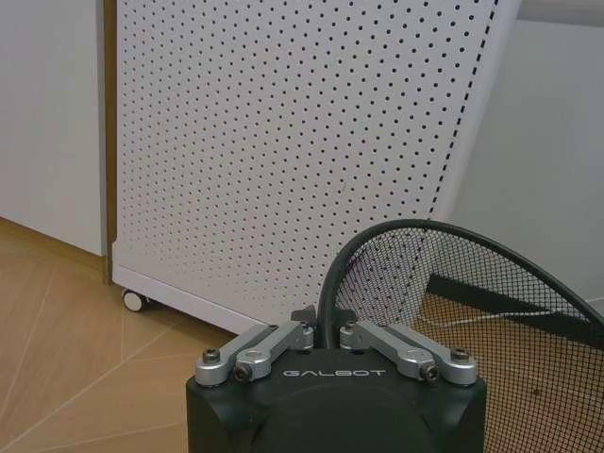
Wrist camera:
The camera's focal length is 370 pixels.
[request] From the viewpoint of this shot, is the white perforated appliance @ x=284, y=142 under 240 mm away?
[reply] No.
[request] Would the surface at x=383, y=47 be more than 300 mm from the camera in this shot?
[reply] Yes.
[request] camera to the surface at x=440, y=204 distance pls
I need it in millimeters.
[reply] 476 mm.
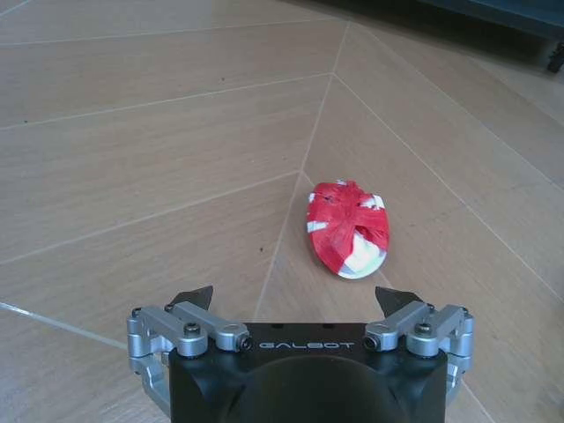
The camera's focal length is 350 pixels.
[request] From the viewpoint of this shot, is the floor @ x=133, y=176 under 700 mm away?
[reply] Yes.
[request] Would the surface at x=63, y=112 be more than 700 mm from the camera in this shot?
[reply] No.
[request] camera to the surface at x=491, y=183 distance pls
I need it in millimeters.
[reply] 386 mm.
